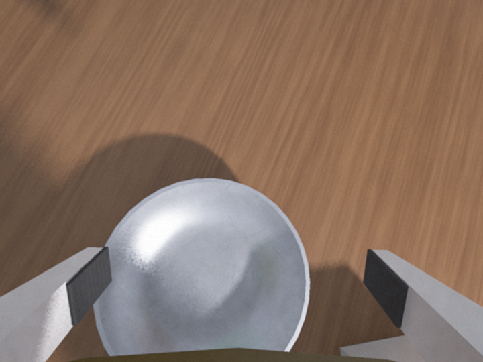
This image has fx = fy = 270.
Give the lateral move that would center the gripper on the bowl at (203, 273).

left by 0.028 m

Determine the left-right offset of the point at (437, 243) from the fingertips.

right by 0.190 m

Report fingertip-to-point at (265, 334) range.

approximately 0.135 m

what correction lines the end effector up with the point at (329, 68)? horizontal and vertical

right by 0.090 m, up by 0.099 m

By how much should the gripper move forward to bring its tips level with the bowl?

approximately 0.103 m

